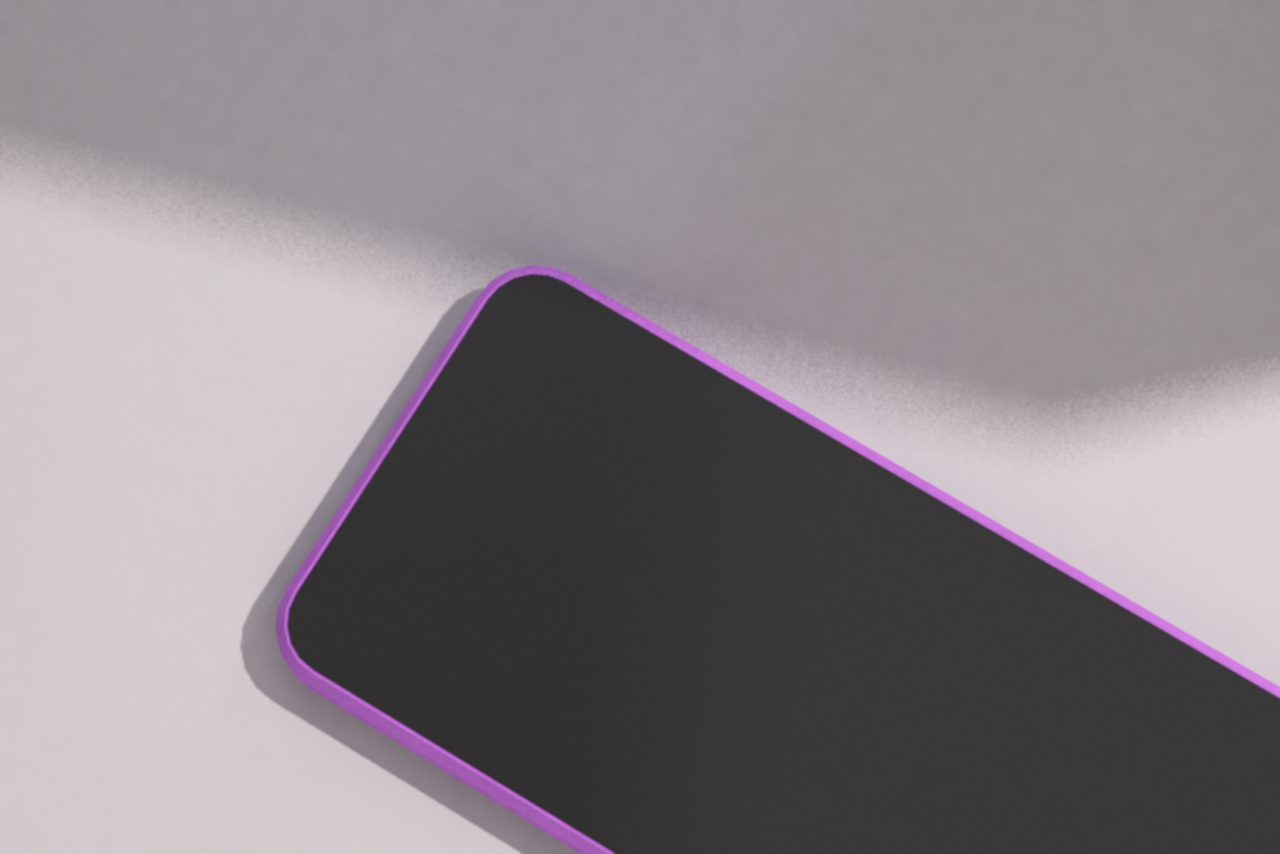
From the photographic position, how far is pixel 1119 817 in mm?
469

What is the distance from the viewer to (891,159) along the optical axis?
0.51 metres

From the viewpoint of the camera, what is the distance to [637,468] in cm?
48.2

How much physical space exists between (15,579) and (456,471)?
0.231ft

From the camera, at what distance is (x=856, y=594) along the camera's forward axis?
0.48m

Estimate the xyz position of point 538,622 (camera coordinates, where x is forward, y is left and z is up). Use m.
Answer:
(0.475, 0.015, -0.030)

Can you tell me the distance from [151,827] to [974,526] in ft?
0.44

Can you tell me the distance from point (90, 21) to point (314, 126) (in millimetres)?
41

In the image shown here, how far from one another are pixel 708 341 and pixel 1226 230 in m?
0.09

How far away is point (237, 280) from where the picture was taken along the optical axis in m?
0.50

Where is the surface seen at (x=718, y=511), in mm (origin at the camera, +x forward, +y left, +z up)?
(480, -12, -13)

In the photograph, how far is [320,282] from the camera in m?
0.50

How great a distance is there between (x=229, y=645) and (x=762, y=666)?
8.2cm

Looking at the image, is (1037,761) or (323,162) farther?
(323,162)

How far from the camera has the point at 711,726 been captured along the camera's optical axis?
471mm

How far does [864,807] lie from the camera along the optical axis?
1.536ft

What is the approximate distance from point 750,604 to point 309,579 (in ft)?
0.22

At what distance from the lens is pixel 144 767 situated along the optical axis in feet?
1.56

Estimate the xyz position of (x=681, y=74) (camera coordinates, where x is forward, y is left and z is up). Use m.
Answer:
(0.508, -0.007, 0.057)
